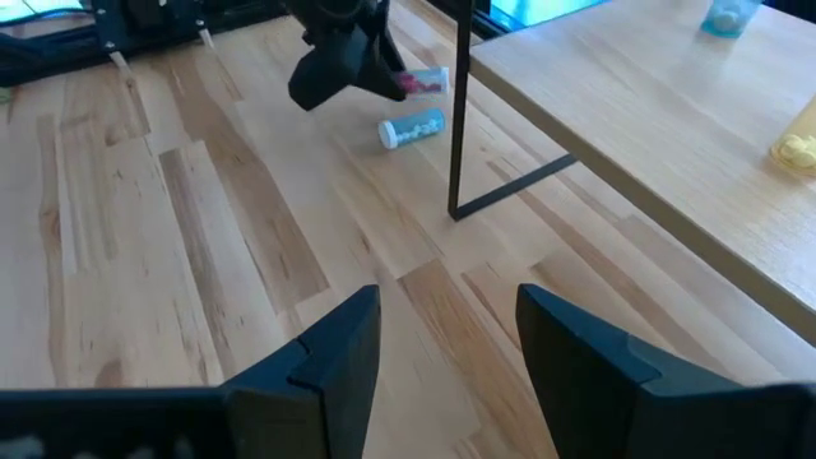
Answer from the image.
Measure the gap from the fingertips to the small bottle seen at column 403, row 129. Answer in mm. Write numbers in words.
Answer:
Three hundred twenty millimetres
